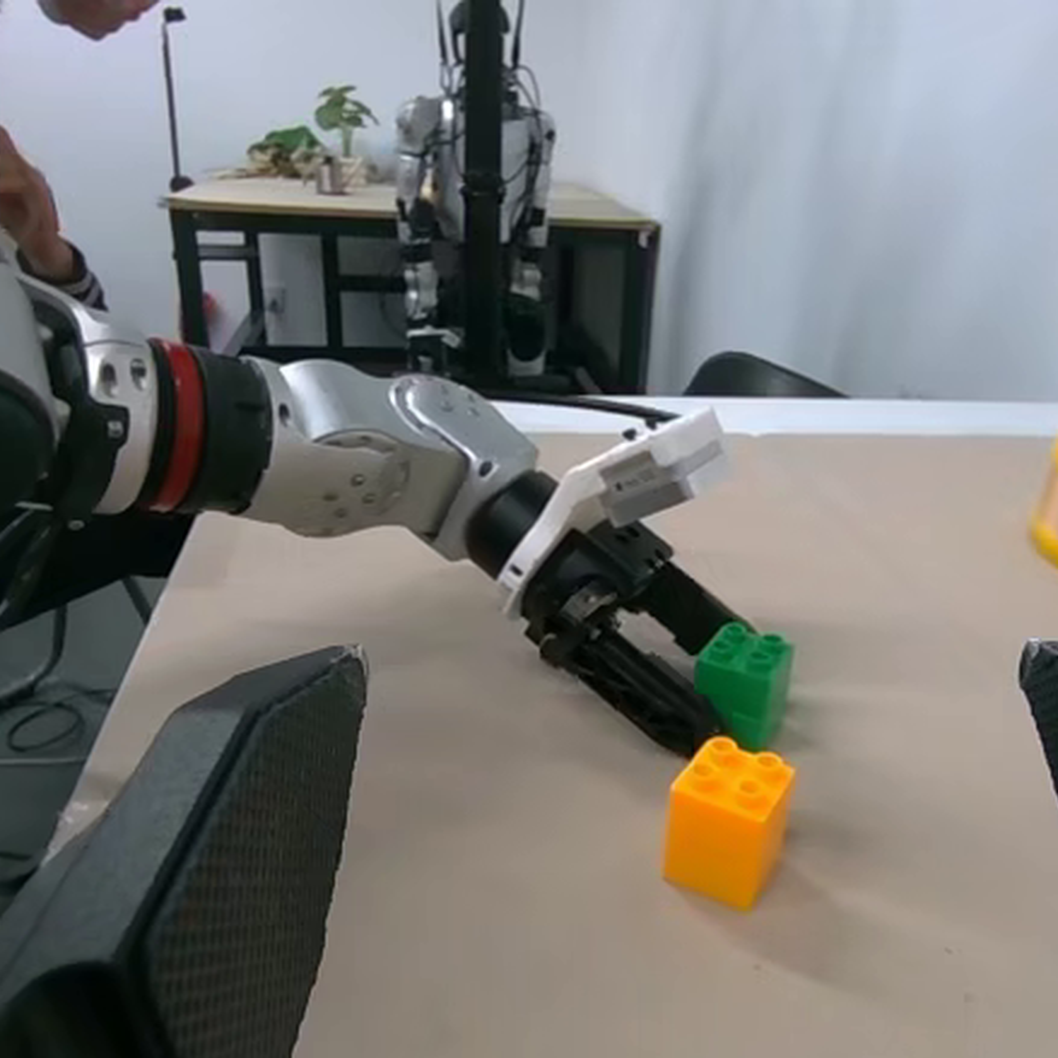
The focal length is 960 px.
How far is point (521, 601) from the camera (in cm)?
37.3
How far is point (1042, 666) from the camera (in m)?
0.10
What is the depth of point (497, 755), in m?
0.36
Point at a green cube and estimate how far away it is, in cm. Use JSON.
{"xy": [743, 668], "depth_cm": 35.3}
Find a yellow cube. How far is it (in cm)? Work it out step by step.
Location: (726, 825)
Endpoints: (700, 893), (747, 753)
Apparent size = sqrt((747 - 700)**2 + (893 - 753)**2) = 148 px
True size ~ 4.5 cm
Distance = focal length * true size / apparent size = 960 * 4.5 / 148 = 29.2 cm
